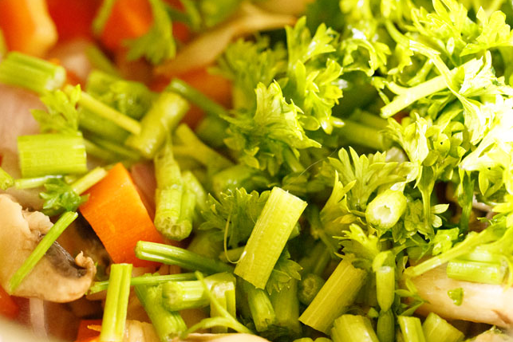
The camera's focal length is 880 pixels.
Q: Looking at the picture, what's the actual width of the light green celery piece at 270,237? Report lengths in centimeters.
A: 0.9 centimeters.
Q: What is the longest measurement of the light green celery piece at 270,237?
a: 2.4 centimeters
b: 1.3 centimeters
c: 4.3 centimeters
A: a
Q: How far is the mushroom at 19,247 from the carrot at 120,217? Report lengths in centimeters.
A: 2.7 centimeters.
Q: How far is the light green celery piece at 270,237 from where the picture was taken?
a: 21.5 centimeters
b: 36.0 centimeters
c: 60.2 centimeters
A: a
